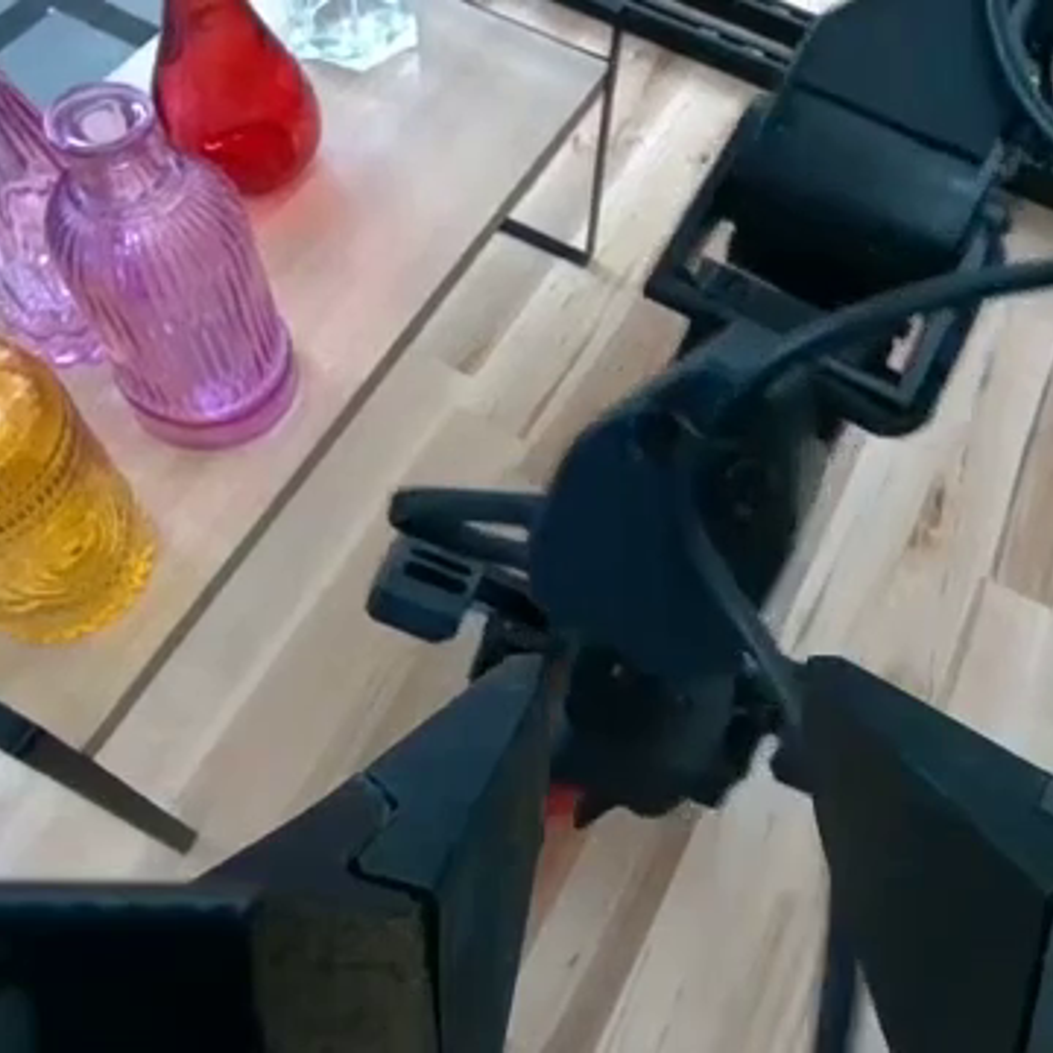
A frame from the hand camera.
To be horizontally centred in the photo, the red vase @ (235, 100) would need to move right.
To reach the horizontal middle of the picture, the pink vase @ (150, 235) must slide right.
